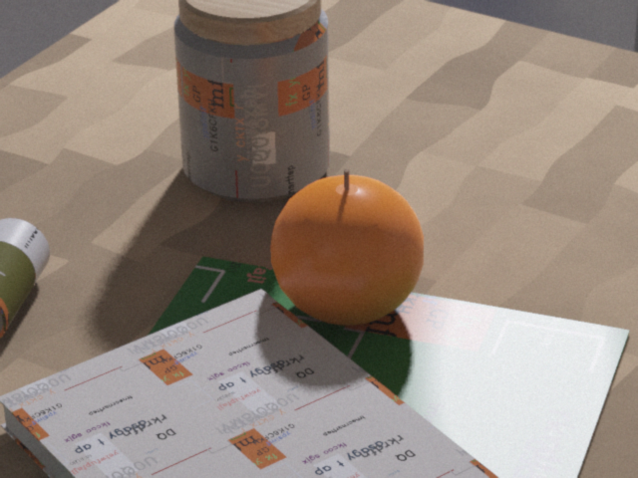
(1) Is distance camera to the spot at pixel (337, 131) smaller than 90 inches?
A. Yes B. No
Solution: A
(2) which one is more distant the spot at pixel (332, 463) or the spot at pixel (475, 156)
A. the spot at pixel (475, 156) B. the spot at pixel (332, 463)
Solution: A
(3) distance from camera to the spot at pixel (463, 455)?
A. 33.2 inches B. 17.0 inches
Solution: A
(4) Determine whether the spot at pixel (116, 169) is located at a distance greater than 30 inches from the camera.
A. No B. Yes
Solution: B
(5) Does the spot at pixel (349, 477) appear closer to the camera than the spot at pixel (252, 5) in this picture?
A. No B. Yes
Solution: B
